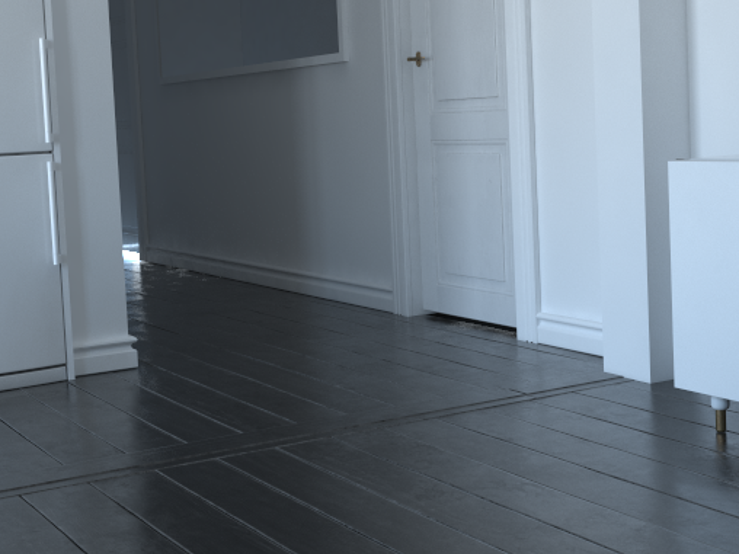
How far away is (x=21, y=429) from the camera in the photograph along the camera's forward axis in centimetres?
386

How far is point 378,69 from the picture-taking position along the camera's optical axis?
570 cm

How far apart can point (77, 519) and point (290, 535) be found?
0.53 meters

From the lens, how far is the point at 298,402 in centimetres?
406

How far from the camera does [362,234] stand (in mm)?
5985

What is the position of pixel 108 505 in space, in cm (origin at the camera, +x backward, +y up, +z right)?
(-305, -54, -62)

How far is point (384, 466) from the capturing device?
10.8 feet

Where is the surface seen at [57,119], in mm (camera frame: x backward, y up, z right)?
(-4471, 553, -1097)

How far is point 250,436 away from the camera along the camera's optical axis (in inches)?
143

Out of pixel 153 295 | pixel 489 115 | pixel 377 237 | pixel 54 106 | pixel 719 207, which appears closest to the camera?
pixel 719 207

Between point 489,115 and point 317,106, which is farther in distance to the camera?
point 317,106

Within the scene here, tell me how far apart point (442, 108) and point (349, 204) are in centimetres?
86

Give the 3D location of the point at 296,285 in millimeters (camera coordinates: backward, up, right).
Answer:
(-6591, -43, -378)

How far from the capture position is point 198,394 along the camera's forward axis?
424 centimetres

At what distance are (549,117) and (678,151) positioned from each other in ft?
2.40

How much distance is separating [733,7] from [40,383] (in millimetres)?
2643

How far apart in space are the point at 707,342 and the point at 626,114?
3.22 ft

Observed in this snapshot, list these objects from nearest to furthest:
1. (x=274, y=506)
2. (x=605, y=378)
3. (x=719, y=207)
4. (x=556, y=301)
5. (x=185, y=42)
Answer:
(x=274, y=506) < (x=719, y=207) < (x=605, y=378) < (x=556, y=301) < (x=185, y=42)

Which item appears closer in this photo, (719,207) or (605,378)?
(719,207)

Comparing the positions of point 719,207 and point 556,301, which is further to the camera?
point 556,301

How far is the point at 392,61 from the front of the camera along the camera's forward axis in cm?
555

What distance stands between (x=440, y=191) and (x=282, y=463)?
2361 mm

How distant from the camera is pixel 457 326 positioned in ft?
17.5
